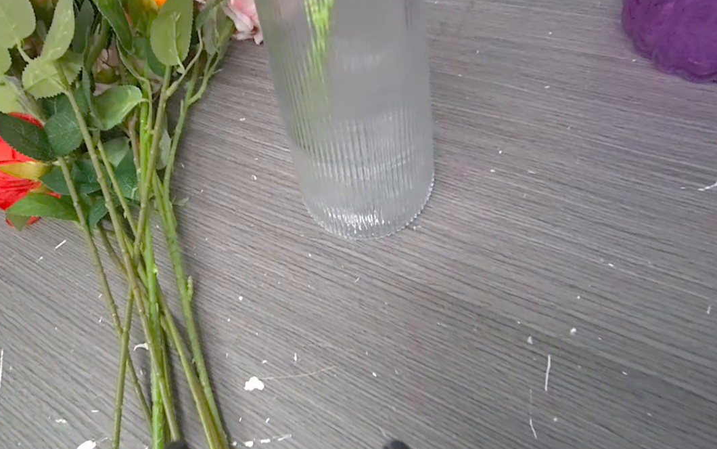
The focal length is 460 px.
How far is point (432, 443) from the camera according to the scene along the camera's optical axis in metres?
0.24

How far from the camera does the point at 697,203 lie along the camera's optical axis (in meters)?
0.28

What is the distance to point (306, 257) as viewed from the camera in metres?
0.29

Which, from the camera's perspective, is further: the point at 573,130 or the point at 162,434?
the point at 573,130

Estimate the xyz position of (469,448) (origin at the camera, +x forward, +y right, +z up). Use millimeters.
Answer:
(238, 52, -102)

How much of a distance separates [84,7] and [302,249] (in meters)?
0.23

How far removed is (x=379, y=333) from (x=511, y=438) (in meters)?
0.08

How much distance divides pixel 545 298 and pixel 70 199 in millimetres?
313

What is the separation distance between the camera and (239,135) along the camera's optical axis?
0.34 m

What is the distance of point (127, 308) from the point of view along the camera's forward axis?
9.67 inches

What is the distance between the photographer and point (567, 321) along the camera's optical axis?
26.0 cm

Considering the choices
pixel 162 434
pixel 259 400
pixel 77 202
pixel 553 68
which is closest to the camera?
pixel 162 434

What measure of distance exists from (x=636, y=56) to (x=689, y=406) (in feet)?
0.67

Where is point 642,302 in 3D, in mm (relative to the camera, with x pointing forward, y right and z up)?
(261, 142, -36)

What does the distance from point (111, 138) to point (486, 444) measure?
1.040 feet

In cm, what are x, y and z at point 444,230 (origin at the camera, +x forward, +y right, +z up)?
(28.9, 4.9, -0.3)

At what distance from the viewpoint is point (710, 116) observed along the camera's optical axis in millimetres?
304

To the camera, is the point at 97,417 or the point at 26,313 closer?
the point at 97,417

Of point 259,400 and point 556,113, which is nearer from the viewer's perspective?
point 259,400

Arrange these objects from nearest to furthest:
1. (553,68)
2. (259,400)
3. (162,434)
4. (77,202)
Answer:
(162,434)
(259,400)
(77,202)
(553,68)

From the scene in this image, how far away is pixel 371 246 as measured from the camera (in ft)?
0.95

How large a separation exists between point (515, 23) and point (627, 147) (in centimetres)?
11.8

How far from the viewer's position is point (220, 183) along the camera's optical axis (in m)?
0.32
